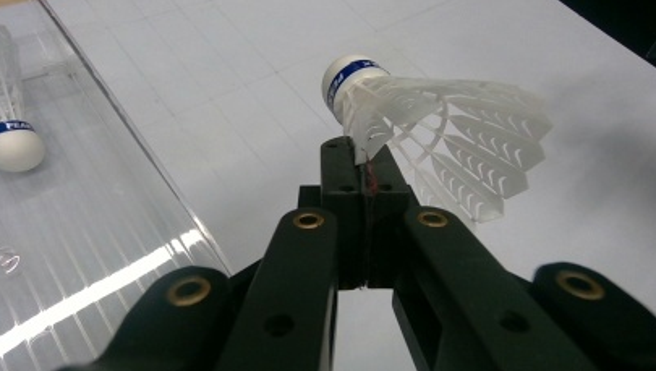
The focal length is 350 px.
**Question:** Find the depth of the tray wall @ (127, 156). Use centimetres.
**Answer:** It's roughly 22.7 cm from the lens.

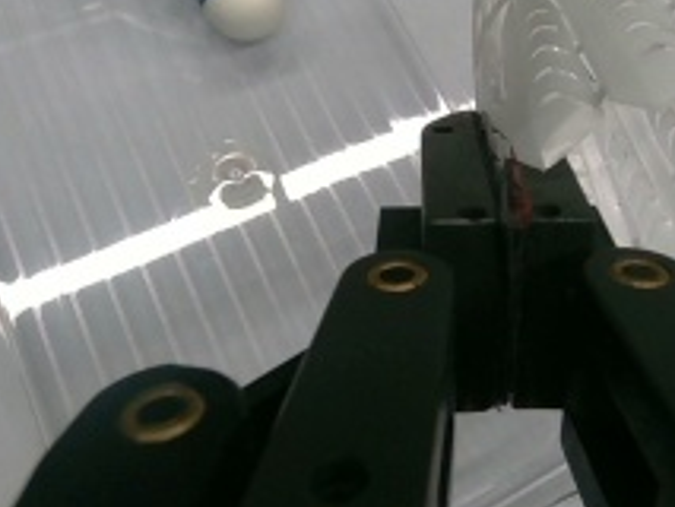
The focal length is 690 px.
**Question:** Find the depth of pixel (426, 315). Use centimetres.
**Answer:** It's roughly 7.3 cm from the lens.

